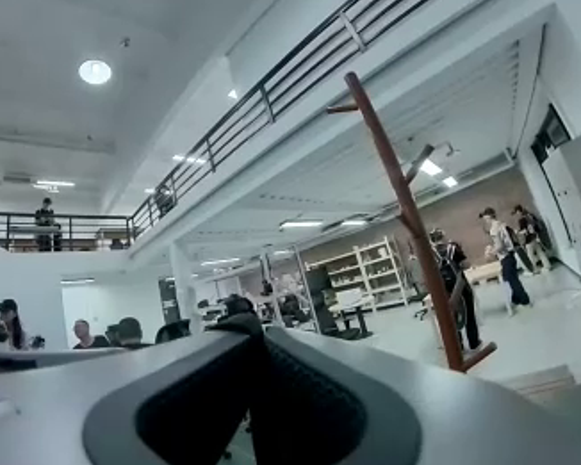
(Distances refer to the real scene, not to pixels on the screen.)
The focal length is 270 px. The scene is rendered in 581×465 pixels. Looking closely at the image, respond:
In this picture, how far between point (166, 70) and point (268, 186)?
12.320 ft

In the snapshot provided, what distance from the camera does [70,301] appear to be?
5.490 metres

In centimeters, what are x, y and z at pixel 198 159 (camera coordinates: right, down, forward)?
(-153.0, -120.7, 420.8)

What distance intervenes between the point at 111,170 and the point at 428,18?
8624mm

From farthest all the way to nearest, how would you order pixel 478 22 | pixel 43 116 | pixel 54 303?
pixel 43 116 → pixel 54 303 → pixel 478 22

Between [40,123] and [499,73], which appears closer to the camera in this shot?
[499,73]

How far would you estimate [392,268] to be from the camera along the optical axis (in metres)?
6.247

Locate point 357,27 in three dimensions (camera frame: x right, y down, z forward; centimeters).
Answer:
(73.0, -205.5, 226.1)

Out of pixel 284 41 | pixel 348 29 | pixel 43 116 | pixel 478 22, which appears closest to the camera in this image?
pixel 478 22

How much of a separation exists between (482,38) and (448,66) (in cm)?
33.4

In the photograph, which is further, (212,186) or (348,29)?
(212,186)

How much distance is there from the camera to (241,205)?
3671mm

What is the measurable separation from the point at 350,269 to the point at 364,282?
44.4 centimetres

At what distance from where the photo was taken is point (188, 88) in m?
4.174

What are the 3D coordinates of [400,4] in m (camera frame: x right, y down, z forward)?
(1.097, -2.100, 1.943)

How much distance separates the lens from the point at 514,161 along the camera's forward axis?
197.71 inches

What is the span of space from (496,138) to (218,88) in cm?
534.8

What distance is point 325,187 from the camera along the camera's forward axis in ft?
15.012

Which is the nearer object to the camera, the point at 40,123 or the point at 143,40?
the point at 143,40

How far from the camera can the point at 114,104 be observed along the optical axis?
16.159 feet

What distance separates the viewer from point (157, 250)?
4.958 m

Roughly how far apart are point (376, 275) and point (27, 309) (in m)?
7.005

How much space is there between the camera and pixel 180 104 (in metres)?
4.542
